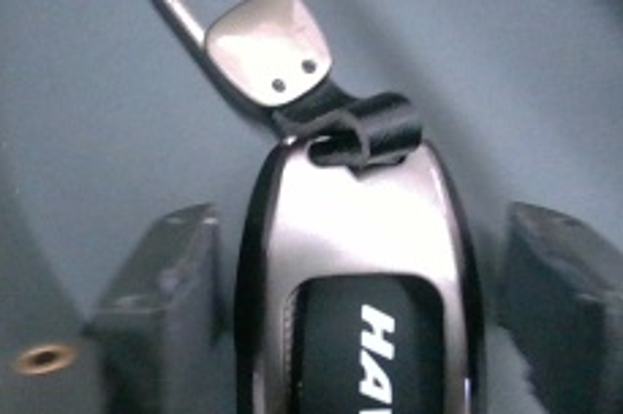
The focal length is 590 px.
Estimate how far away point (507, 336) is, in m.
0.097
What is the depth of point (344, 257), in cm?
8.6
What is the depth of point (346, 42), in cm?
11.9
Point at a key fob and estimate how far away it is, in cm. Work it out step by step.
Pixel: (357, 303)
Opposite edges: (238, 340), (480, 340)
Apparent span = 480 − 238 = 242 px
Real span ≈ 3.5 cm
Depth = focal length × real span ÷ apparent span = 590 × 3.5 ÷ 242 = 8.5 cm
